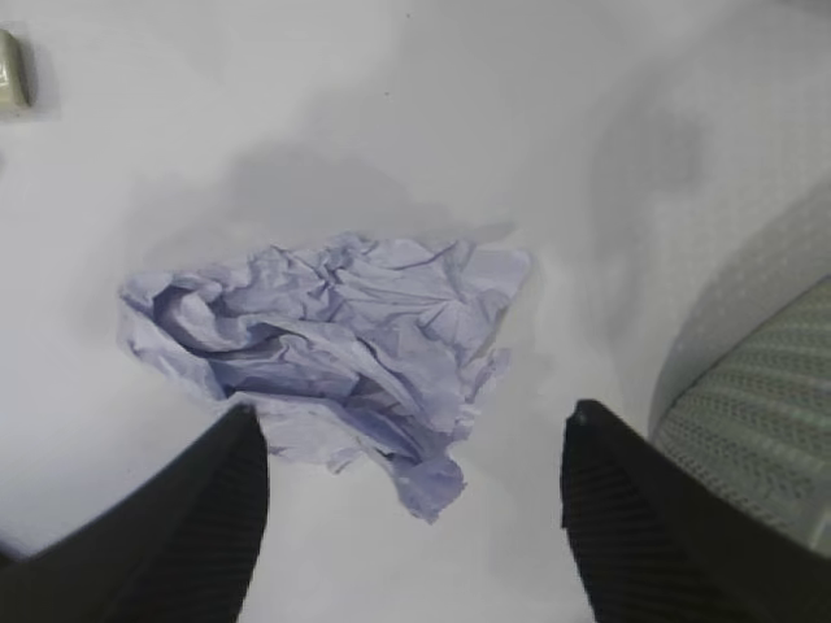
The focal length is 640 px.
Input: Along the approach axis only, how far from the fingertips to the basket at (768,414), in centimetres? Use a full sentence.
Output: Along where the gripper points, the separation between its tips and the basket at (768,414) is 5.0 centimetres.
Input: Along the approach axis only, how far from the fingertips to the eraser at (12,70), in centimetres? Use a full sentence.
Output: Along where the gripper points, the separation between its tips and the eraser at (12,70) is 10.2 centimetres.
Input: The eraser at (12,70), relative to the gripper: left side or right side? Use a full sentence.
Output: The eraser at (12,70) is positioned to the gripper's left.
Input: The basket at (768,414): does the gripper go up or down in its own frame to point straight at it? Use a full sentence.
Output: For pointing at the basket at (768,414), the required vertical shift in the gripper frame is down.
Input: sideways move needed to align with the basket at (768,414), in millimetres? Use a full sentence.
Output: To be in line with the basket at (768,414), the fingertips should slide 102 millimetres to the right.
